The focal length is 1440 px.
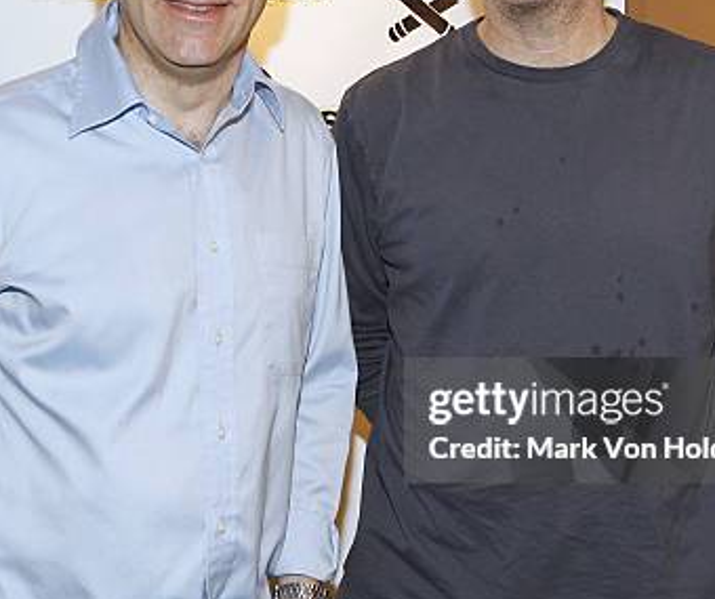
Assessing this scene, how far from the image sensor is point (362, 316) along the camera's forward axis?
2.01 meters

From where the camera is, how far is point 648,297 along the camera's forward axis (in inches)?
71.3

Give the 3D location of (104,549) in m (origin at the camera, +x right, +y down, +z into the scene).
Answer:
(-0.28, 0.28, 1.60)

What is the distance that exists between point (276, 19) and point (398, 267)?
2.68 ft

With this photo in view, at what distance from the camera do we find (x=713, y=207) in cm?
184

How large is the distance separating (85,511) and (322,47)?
1.20m

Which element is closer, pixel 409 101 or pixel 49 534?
pixel 49 534

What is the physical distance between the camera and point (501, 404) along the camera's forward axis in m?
1.87

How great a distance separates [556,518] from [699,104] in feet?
1.82

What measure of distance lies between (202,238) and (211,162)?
0.31 feet

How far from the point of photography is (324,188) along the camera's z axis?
1.87 m

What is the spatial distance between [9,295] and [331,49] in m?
1.10

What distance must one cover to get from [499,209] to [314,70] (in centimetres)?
83

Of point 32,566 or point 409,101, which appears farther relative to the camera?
point 409,101

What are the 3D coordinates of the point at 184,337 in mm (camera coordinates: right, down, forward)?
(-197, 43, 1627)

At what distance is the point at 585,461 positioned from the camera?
73.8 inches

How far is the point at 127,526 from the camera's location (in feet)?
5.26

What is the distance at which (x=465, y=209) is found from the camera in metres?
1.83

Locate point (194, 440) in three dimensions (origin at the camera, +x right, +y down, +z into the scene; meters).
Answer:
(-0.18, 0.16, 1.62)

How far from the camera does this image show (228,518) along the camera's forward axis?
65.1 inches
